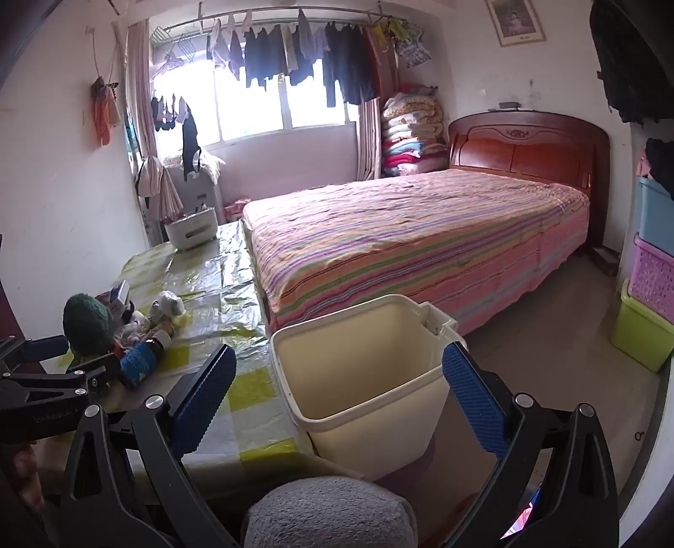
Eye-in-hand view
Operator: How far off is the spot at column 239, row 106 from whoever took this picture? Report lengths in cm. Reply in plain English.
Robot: From where the picture was taken, the spot at column 239, row 106 is about 215.6 centimeters away.
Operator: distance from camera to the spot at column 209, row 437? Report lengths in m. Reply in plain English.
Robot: The range from the camera to the spot at column 209, row 437 is 0.218 meters.
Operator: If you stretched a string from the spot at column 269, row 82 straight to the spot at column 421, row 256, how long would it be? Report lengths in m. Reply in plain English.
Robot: The actual distance between the spot at column 269, row 82 and the spot at column 421, row 256 is close to 2.568 meters.
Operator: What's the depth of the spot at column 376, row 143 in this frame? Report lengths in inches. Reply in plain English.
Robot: From where the picture was taken, the spot at column 376, row 143 is about 108.1 inches away.
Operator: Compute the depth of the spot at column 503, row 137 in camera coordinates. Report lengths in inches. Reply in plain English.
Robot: Seen from the camera, the spot at column 503, row 137 lies at a depth of 65.7 inches.
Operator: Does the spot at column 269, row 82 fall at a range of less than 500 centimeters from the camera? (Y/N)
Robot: Y.
